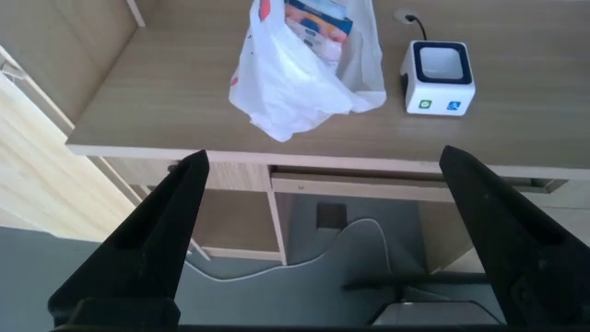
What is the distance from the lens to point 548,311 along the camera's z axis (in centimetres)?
7.5

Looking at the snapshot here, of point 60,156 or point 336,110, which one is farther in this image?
point 60,156

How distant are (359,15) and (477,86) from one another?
248mm

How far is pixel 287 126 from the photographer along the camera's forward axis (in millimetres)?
419

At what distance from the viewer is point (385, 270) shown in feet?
3.478

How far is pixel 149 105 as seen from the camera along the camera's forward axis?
0.529 meters

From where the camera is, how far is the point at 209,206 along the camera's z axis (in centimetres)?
106.9

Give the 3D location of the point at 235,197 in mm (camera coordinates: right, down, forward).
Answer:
(-204, 91, 1098)

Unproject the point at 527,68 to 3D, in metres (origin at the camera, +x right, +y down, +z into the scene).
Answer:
(0.445, -0.197, 0.573)

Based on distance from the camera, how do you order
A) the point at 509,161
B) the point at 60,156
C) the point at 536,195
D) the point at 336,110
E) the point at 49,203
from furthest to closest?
the point at 49,203, the point at 60,156, the point at 536,195, the point at 509,161, the point at 336,110

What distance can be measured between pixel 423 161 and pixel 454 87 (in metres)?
0.126

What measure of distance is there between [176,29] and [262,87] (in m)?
0.409

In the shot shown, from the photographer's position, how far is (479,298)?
1.023 m

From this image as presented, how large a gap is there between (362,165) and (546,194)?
0.348 m

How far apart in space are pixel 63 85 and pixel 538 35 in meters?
0.917

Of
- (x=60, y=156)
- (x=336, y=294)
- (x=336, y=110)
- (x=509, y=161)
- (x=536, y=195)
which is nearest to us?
(x=336, y=110)

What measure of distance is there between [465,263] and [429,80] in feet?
2.133

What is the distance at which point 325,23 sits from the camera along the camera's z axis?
1.439ft

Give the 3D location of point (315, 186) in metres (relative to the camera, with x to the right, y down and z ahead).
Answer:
(0.043, 0.027, 0.572)

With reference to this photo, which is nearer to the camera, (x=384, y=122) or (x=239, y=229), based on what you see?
(x=384, y=122)

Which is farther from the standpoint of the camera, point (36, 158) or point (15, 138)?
point (36, 158)

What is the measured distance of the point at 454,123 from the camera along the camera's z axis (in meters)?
0.497

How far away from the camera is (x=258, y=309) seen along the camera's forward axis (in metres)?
1.001
